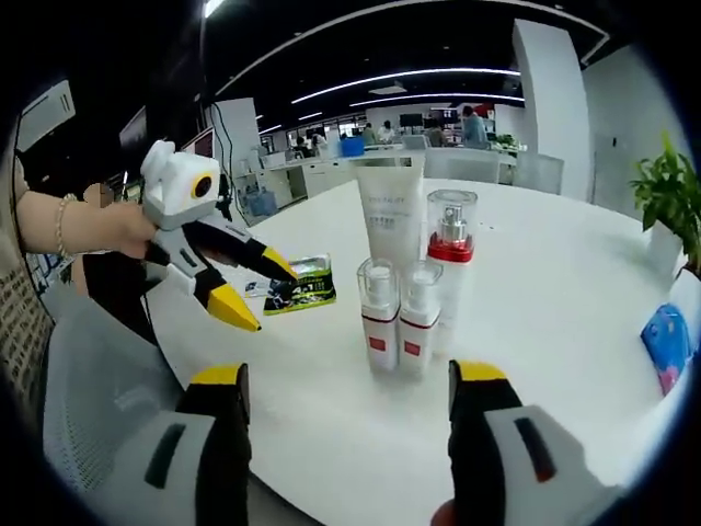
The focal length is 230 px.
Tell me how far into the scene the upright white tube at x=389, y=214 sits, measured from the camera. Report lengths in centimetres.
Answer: 18.4
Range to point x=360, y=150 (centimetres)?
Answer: 276.6
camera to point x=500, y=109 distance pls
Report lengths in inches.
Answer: 143.7
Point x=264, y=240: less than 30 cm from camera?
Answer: No.
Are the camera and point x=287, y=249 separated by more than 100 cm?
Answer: No.
